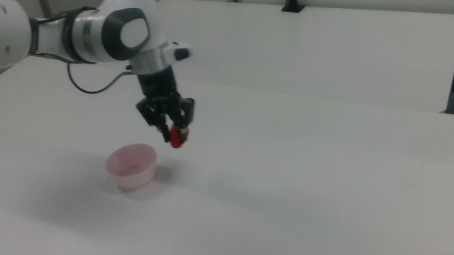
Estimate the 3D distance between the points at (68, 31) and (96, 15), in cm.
6.8
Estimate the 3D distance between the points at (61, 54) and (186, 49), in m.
0.239
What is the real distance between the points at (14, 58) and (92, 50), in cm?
18.8
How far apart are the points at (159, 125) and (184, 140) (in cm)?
6.4
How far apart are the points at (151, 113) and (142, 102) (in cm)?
3.5
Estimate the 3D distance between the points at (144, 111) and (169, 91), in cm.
9.6
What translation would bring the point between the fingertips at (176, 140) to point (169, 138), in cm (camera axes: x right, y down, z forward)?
-1.7, -0.3, 0.9
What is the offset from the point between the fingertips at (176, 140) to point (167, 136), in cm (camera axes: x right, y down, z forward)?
-2.1, -0.9, 0.1
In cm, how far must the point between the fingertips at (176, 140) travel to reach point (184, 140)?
2.8
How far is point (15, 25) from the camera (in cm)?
67.5
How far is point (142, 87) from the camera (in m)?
1.000
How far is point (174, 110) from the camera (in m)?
1.027
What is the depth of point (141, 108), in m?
1.059
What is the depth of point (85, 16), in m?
0.876
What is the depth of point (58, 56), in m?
0.915
